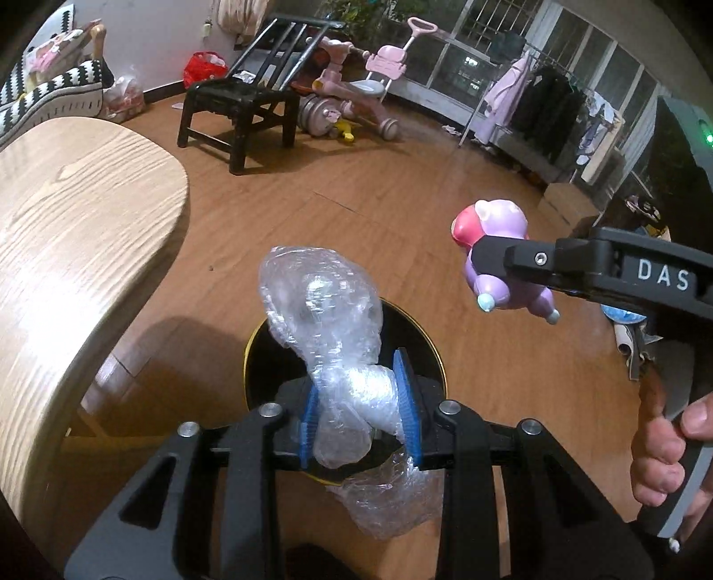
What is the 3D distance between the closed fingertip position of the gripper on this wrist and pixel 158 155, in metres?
0.188

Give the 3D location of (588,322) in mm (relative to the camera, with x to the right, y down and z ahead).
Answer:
(1237, 173, 1075)

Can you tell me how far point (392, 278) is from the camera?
788 millimetres

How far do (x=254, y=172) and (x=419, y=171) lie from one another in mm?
859

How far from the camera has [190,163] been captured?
32.82 inches

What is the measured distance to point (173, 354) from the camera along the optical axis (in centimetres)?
46.1

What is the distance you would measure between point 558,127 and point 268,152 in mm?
2440

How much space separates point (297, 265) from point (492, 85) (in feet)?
8.376

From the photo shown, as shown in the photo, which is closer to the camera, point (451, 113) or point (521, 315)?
point (521, 315)

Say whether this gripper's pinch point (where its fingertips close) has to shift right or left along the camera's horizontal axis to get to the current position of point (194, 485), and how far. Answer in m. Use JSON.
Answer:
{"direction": "left", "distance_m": 0.041}

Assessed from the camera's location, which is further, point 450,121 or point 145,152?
point 450,121

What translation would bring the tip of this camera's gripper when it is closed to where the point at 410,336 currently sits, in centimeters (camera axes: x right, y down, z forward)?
(7.4, 3.0, 24.7)

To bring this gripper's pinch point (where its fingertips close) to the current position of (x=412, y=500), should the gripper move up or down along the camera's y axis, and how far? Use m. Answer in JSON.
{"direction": "down", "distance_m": 0.066}

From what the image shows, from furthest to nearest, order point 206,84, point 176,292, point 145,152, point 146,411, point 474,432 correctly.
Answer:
point 206,84 > point 176,292 > point 146,411 > point 145,152 > point 474,432

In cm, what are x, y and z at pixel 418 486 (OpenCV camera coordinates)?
(2.9, 9.3, 10.3)

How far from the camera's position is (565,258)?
9.0 centimetres

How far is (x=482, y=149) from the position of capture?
234.5cm

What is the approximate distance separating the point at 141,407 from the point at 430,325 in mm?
723

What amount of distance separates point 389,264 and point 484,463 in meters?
0.779

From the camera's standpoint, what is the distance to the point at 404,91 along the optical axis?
238.7 centimetres

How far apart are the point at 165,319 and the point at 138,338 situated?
3.22 inches

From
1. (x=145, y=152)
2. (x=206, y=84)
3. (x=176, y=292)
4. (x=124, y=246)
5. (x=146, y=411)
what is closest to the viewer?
(x=124, y=246)

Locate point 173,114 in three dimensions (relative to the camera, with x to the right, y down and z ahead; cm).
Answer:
(-107.1, -101.5, 107.3)

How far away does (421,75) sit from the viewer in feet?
7.314

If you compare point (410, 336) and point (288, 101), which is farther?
point (288, 101)

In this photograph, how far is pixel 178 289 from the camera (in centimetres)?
54.8

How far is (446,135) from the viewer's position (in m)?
2.172
